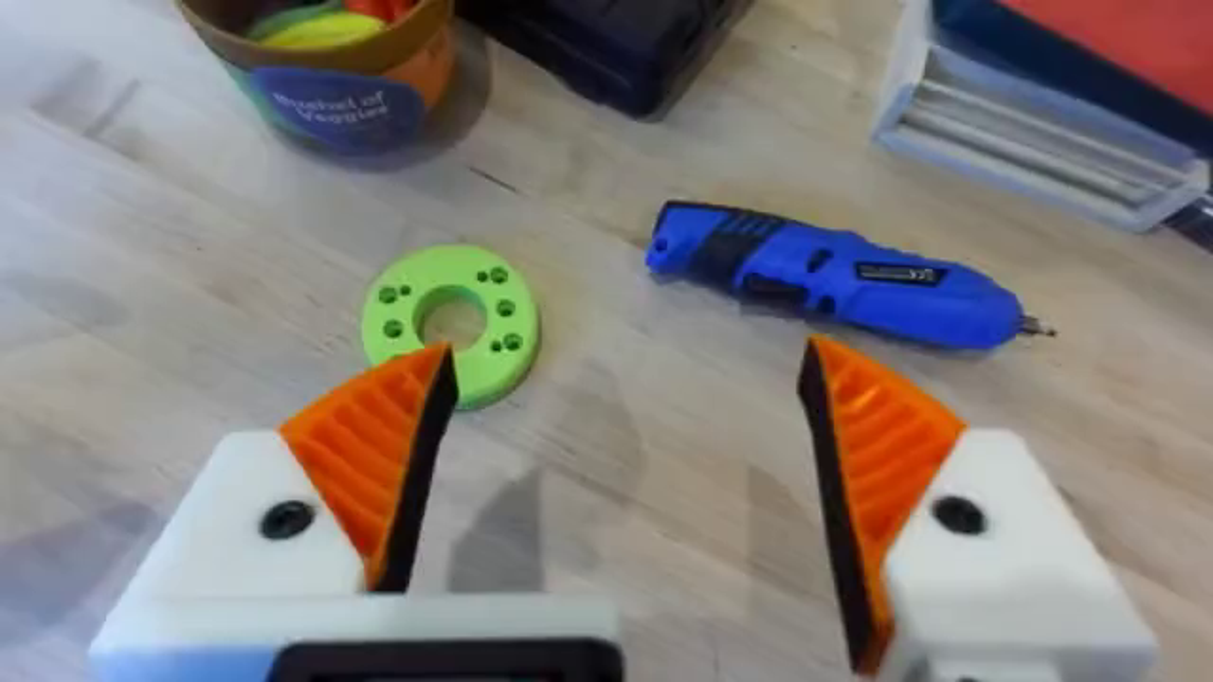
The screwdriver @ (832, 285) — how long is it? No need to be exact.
About 23 cm.
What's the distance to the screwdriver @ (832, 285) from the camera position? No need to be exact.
About 36 cm.
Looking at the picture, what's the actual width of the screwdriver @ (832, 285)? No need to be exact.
About 5 cm.
